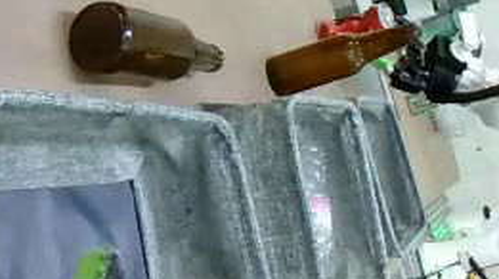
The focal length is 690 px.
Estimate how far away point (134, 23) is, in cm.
50.3
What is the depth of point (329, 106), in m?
0.725
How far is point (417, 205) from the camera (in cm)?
108.8
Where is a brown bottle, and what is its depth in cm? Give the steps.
Position in the image: (111, 39)
Edge pixels: (143, 73), (149, 12)
Span in pixels = √((149 − 143)² + (73 − 12)²) = 61 px
Physical span ≈ 4.7 cm
Depth = focal length × physical span ÷ span in pixels = 690 × 4.7 ÷ 61 = 53.2 cm
